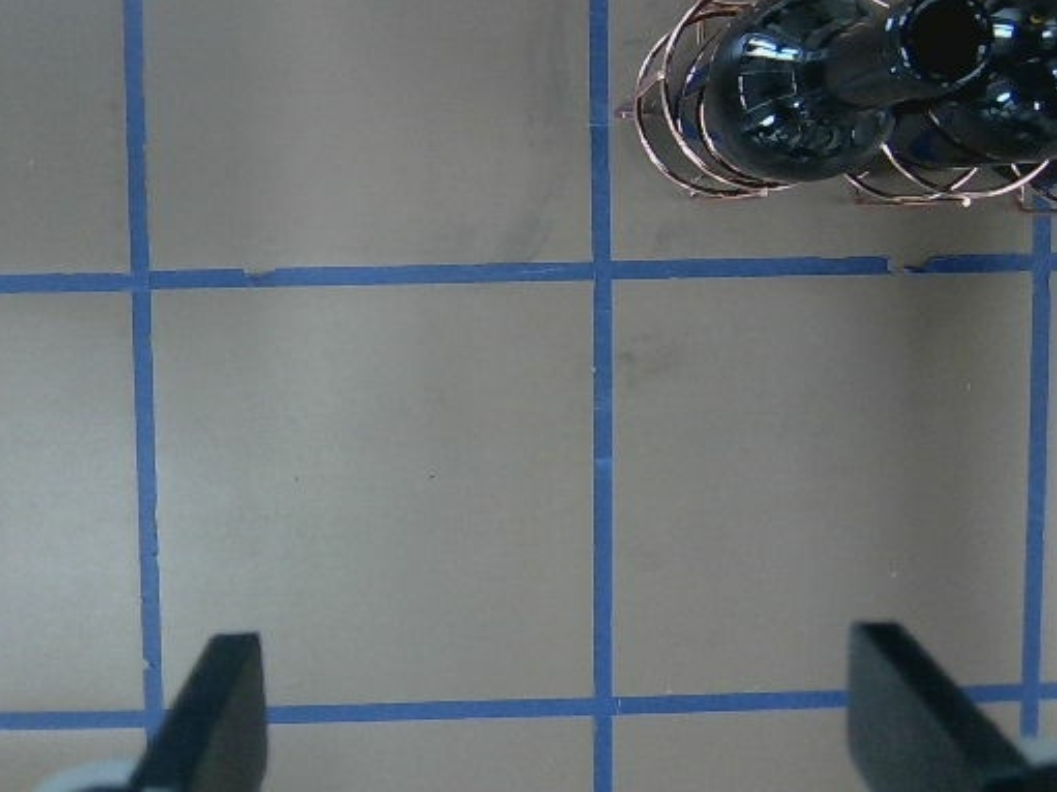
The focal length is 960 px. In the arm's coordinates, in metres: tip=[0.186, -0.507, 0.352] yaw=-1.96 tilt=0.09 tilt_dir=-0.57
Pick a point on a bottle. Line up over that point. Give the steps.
Bottle: pixel (801, 83)
Where the gripper would land: (494, 401)
Error right in the image ≈ 0.103 m
Error up in the image ≈ 0.130 m
Image right, in the arm's axes = (cos(yaw), sin(yaw)) = (cos(-1.96), sin(-1.96)) = (-0.379, -0.925)
Image up, in the arm's axes = (-sin(yaw), cos(yaw)) = (0.925, -0.379)
Move = error right · image right + error up · image up = 0.103 · (-0.379, -0.925) + 0.130 · (0.925, -0.379) = (0.081, -0.145) m
New position = tip + move = (0.186, -0.507) + (0.081, -0.145) = (0.267, -0.652) m
Distance to move = √(0.081² + (-0.145)²) = 0.166 m
Lined up before the move (within 0.02 m)? 0.166 ≥ 0.02, so no
